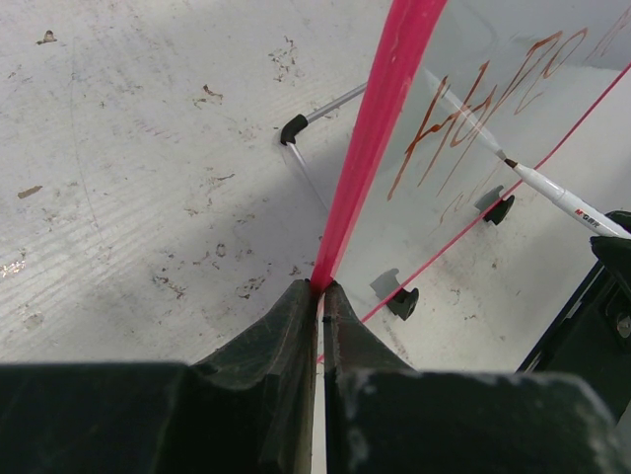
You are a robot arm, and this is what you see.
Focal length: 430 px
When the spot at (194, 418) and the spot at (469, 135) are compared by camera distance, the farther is the spot at (469, 135).
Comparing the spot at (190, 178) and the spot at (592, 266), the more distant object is the spot at (592, 266).
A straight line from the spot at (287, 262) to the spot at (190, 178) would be 3.4 in long.
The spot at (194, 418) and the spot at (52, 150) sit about 10.3 in from each other.
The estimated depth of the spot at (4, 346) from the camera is 9.1 in.
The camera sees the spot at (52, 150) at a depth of 9.9 in.
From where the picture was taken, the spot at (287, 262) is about 12.2 in away.
